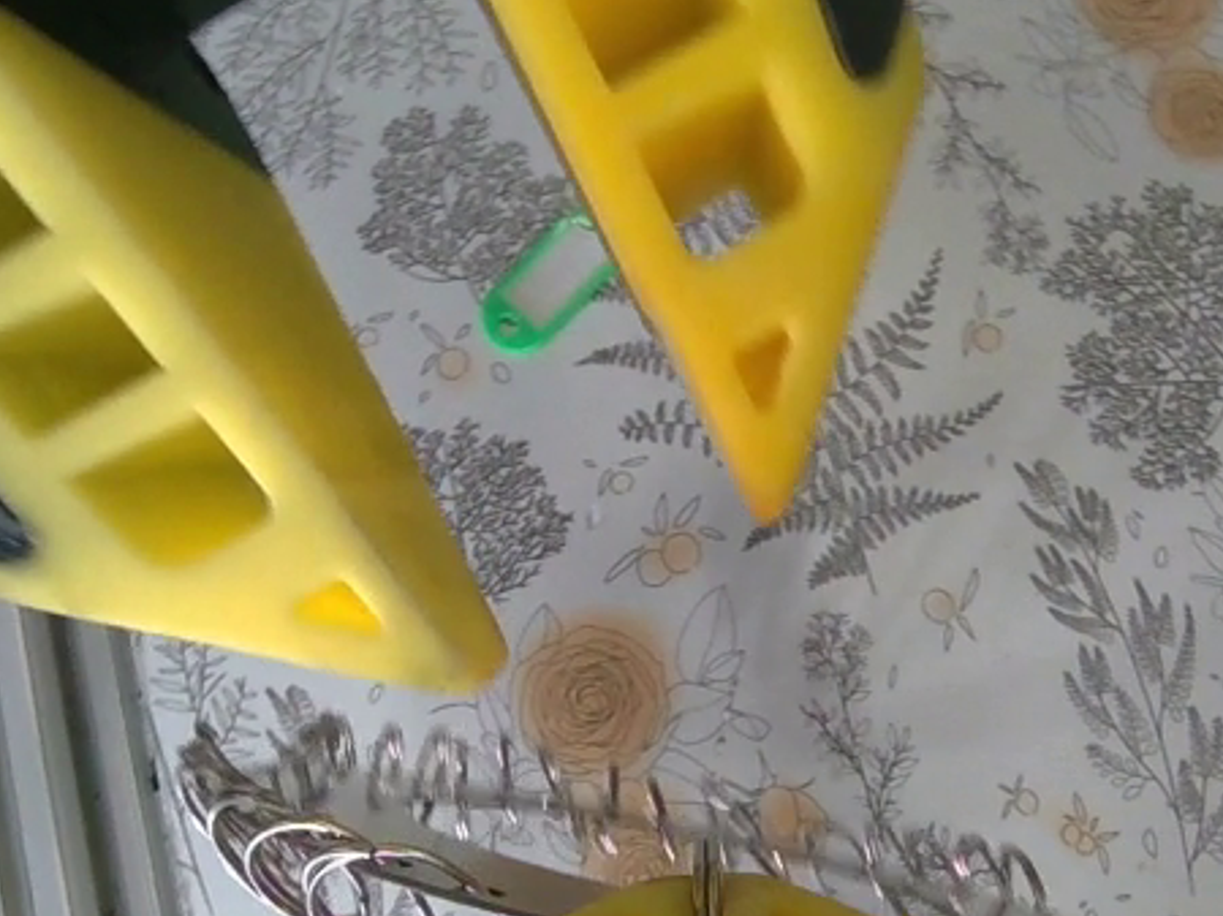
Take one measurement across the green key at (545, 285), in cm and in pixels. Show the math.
True size ≈ 2.4 cm
Opposite edges: (519, 256), (574, 317)
Size in the image = √((574 − 519)² + (317 − 256)²) = 82 px
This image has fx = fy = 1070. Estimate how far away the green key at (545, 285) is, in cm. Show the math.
Distance = focal length × true size ÷ size in the image = 1070 × 2.4 ÷ 82 = 31.3 cm
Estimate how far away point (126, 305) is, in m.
0.07
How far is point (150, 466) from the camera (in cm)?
7.8
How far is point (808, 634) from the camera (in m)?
0.27
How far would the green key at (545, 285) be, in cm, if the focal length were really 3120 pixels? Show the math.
Distance = focal length × true size ÷ size in the image = 3120 × 2.4 ÷ 82 = 91.3 cm
